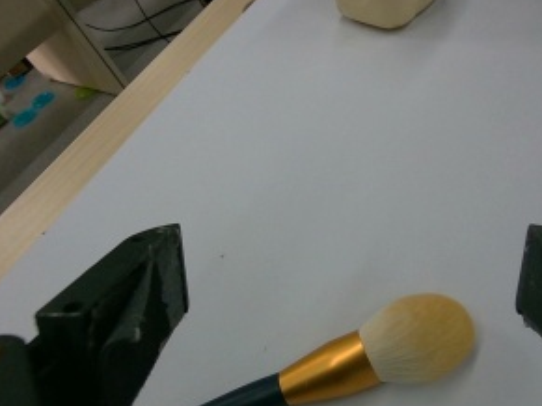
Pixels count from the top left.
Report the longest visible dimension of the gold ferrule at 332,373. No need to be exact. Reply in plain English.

A ruler laid along the gold ferrule at 332,373 would read about 45 mm.

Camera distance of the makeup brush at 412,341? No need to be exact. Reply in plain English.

Relative to the camera, the makeup brush at 412,341 sits at a depth of 185 mm.

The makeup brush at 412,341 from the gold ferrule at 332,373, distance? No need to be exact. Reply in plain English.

From the makeup brush at 412,341 to the gold ferrule at 332,373 it is 41 mm.

